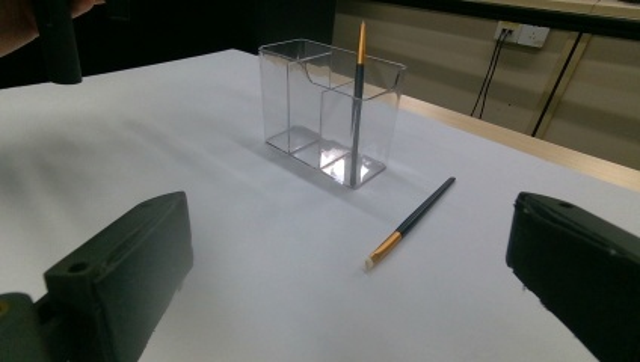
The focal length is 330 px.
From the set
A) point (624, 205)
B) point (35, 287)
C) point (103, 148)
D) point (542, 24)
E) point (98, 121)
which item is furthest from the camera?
point (542, 24)

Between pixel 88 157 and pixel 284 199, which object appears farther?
pixel 88 157

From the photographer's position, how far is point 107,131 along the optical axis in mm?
369

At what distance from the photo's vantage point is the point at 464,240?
251mm

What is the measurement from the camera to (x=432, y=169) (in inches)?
13.06

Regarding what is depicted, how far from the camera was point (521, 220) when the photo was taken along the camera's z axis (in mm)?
82

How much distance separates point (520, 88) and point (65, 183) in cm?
150.4

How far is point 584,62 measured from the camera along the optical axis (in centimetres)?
116.9

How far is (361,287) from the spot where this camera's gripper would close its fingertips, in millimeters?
119

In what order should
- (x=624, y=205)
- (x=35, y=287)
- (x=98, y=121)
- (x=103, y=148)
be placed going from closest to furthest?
(x=35, y=287), (x=624, y=205), (x=103, y=148), (x=98, y=121)

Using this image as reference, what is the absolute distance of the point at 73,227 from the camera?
0.246 m

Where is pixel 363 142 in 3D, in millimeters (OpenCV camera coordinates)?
(36, -31, 273)

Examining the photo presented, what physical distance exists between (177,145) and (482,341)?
32.2cm

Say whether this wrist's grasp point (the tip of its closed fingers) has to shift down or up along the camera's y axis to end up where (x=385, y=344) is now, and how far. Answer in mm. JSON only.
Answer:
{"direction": "down", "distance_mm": 85}

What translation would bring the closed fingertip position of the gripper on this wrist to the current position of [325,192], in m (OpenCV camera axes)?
(-0.004, 0.004, 0.181)

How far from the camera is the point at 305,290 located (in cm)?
20.8

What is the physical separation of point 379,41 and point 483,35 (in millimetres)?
473

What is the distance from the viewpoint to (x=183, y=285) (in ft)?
0.679

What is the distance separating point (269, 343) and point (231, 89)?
1.309 feet

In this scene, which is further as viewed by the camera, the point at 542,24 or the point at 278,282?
the point at 542,24

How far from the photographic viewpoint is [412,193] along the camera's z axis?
0.298 meters

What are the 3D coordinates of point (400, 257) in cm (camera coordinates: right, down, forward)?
(5.8, 5.5, 23.4)

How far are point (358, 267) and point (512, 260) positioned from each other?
0.474 ft

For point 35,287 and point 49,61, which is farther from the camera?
point 49,61

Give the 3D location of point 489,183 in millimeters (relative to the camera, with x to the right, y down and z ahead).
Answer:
(165, 3, 316)

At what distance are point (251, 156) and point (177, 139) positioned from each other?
0.298ft

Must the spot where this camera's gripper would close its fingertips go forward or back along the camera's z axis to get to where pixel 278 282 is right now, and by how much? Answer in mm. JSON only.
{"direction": "forward", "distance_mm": 100}
